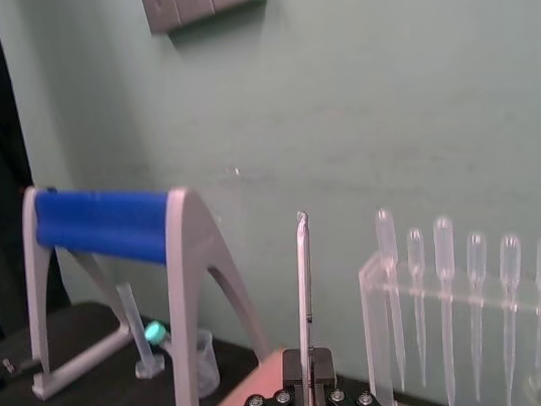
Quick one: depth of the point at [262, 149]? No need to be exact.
approximately 31 inches
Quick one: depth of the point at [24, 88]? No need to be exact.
approximately 48 inches
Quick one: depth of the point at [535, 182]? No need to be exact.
approximately 21 inches
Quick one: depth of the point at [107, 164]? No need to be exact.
approximately 44 inches
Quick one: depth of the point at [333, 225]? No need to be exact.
approximately 29 inches
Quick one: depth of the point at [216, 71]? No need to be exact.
approximately 31 inches
